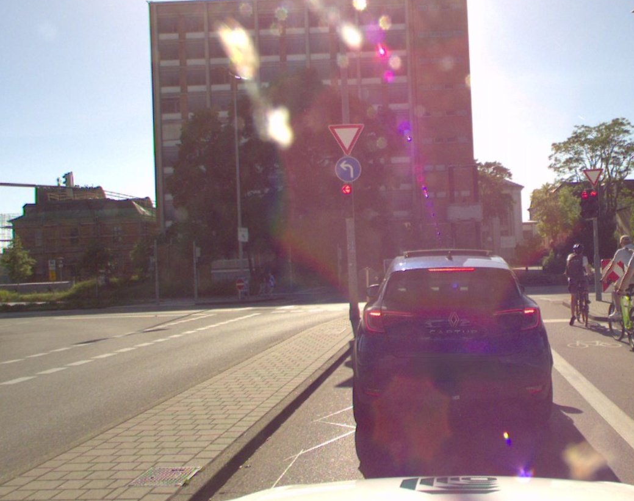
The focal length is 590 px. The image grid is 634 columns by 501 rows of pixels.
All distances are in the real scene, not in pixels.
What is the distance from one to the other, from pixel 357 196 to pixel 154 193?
3948cm

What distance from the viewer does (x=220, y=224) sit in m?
55.5

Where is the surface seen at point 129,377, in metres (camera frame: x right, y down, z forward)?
(-2.47, 1.74, 8.95)

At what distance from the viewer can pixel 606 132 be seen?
63950 millimetres

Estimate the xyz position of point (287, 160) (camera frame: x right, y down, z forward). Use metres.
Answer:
(-2.08, -7.86, 54.00)

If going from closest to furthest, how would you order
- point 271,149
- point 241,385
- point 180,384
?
point 241,385, point 180,384, point 271,149

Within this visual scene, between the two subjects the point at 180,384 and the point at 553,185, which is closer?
the point at 180,384

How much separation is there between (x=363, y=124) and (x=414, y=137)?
66849 mm

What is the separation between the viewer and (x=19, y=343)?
16.1 m

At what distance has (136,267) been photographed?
3213 inches

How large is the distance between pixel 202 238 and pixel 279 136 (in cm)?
1059

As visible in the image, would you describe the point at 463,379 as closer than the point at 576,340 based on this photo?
Yes

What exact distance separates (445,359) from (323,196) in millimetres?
47864

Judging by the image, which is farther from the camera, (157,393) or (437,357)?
(157,393)

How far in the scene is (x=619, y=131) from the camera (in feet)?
196

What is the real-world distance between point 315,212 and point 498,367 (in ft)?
163

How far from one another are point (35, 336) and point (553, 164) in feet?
193

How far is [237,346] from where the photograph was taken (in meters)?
11.3

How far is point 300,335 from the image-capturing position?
1132 cm

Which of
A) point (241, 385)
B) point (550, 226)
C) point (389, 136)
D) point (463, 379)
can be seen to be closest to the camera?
point (463, 379)

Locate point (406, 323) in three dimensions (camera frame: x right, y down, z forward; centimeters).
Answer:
(78, 60, 494)

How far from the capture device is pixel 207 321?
18.5m

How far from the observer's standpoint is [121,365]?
403 inches
